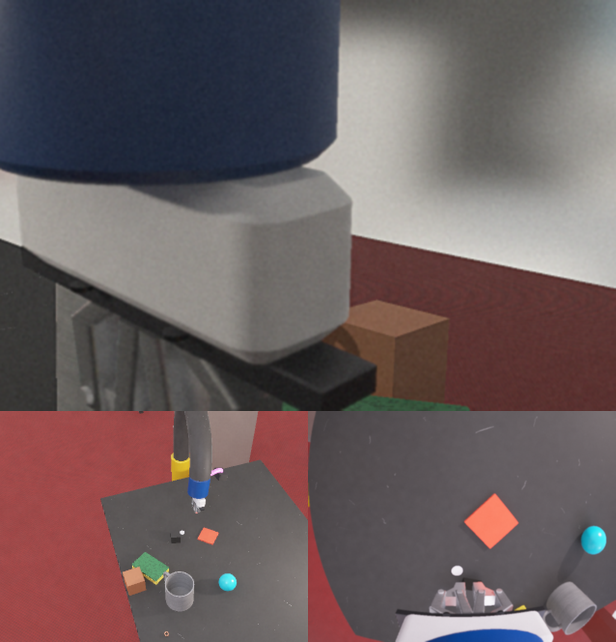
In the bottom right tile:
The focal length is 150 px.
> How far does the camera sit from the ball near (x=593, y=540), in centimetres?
Roughly 21.5 cm
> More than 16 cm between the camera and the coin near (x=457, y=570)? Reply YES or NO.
YES
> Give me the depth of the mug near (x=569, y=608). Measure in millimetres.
Roughly 232 mm
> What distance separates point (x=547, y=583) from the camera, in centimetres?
Roughly 28.4 cm
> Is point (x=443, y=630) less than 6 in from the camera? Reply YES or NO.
YES
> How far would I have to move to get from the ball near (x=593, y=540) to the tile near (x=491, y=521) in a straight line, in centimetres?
Roughly 20.6 cm
